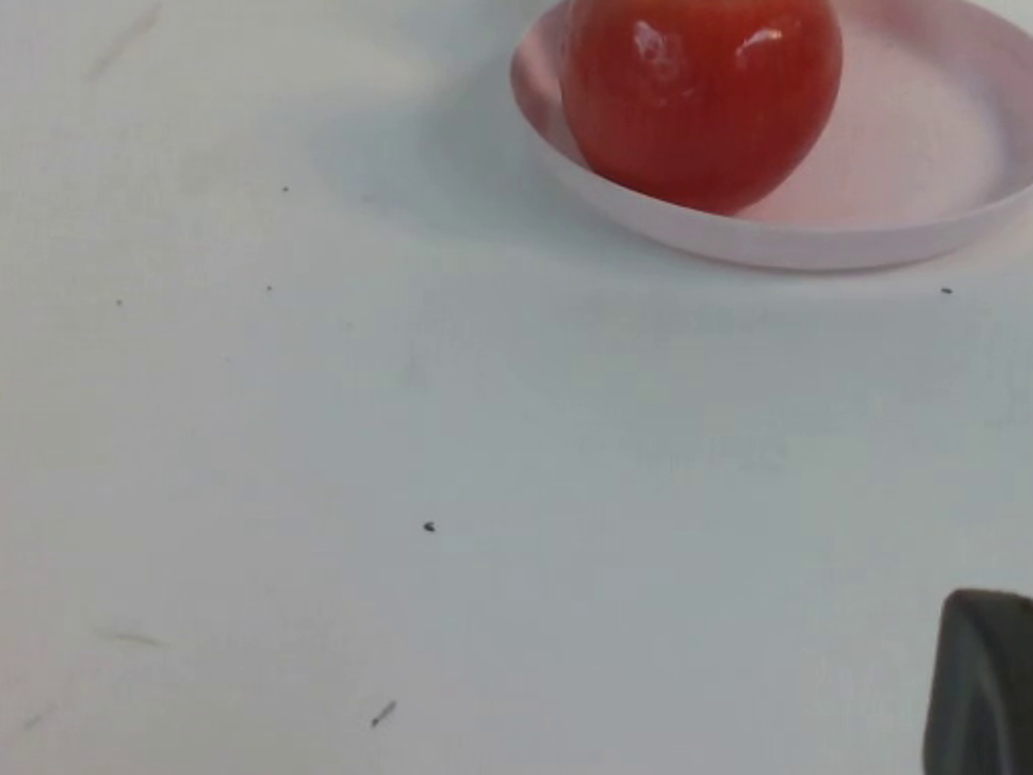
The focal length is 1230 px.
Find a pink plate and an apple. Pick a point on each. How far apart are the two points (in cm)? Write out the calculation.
Pink plate: at (956, 117), depth ≈ 42.2 cm
Apple: at (701, 50), depth ≈ 32.7 cm
Difference in the image plane ≈ 9.7 cm
Depth difference = 42.2 - 32.7 = 9.5 cm
Straight-line distance = √(difference in the image plane² + depth difference²) = √(9.7² + 9.5²) = 13.6 cm
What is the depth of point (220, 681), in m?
0.255
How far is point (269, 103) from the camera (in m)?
0.436
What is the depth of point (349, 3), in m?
0.498
